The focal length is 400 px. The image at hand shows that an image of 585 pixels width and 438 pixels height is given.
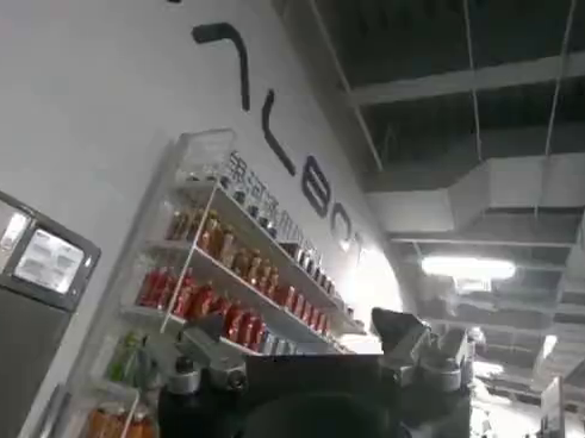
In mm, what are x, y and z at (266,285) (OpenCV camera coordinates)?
(-163, 405, 2413)

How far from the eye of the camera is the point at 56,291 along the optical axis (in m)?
0.700

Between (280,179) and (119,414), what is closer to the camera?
(119,414)

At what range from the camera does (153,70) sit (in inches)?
78.17

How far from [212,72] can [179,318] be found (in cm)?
148.6

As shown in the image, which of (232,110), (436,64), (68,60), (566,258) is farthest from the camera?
(566,258)

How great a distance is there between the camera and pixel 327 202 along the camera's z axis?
13.161 feet

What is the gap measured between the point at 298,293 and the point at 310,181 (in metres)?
1.176

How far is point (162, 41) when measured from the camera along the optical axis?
2.044 metres

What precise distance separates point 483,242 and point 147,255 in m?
5.156

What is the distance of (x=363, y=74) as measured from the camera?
156.50 inches

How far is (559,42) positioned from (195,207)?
3.179 m

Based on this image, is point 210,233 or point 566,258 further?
point 566,258

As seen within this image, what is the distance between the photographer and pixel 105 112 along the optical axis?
1742 millimetres

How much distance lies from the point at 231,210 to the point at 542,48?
116.04 inches

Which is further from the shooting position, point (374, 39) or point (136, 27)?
point (374, 39)

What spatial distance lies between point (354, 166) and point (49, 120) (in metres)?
3.644

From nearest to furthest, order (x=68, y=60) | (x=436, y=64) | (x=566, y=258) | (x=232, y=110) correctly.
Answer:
(x=68, y=60) → (x=232, y=110) → (x=436, y=64) → (x=566, y=258)

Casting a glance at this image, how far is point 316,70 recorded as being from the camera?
375.9cm

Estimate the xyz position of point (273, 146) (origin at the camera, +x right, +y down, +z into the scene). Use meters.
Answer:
(-0.150, -0.552, 3.053)

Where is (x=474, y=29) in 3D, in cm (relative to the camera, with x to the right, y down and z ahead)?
(165.6, -172.5, 363.4)

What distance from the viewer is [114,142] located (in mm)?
1788

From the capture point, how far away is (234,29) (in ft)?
8.544
